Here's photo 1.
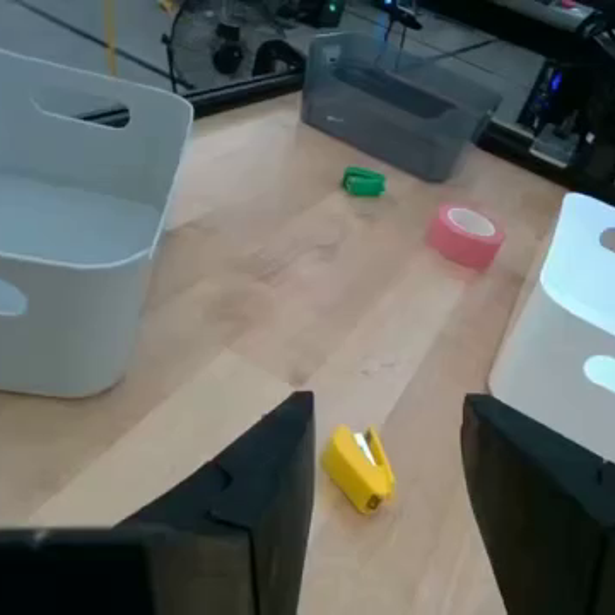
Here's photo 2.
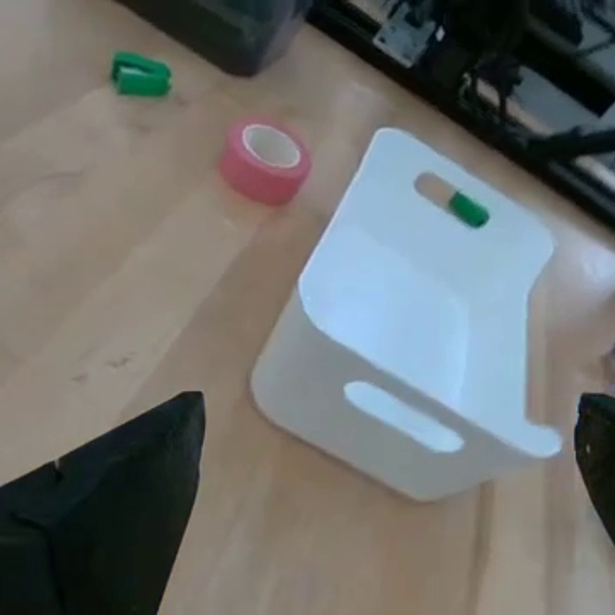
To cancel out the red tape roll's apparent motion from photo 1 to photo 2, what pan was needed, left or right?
Left
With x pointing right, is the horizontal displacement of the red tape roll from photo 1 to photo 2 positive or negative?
Negative
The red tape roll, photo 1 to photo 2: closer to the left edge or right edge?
Left edge
